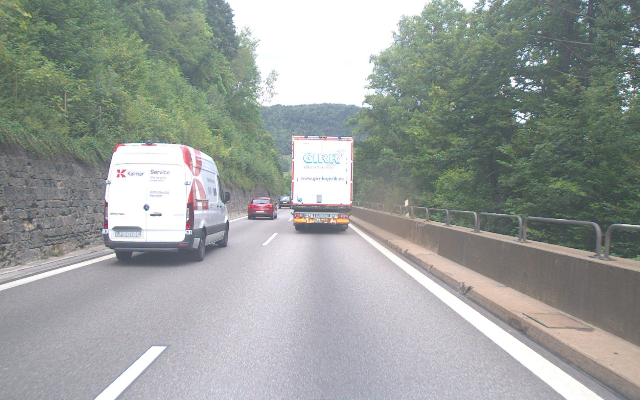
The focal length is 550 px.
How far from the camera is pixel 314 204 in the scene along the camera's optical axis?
72.5 ft

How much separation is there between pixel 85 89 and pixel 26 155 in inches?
244

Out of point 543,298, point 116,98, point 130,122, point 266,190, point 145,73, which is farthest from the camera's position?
point 266,190

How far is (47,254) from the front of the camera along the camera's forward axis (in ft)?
40.7

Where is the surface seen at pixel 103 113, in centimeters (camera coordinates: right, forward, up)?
(-731, 1855, 277)

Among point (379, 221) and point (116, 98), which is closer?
point (116, 98)

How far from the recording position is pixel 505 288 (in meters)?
8.51

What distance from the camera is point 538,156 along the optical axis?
20.4 metres

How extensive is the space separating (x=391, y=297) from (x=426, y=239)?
295 inches

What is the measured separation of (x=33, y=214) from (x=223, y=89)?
2039 inches

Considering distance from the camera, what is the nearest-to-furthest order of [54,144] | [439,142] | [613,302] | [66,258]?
[613,302] < [66,258] < [54,144] < [439,142]

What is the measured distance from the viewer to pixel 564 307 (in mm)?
6971

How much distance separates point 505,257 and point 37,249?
9782 millimetres

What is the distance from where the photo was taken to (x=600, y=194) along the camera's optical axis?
58.4 feet

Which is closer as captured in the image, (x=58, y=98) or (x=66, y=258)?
(x=66, y=258)

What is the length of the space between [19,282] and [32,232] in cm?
304

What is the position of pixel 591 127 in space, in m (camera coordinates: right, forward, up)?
(8.30, 16.61, 2.12)

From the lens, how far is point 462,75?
25589 mm

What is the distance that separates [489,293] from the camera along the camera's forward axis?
8244 millimetres

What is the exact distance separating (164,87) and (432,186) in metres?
22.8

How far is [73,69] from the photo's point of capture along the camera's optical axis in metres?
16.1

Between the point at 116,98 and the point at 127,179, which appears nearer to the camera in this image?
the point at 127,179

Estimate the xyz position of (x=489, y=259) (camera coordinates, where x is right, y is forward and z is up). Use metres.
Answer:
(3.12, 10.01, -1.05)
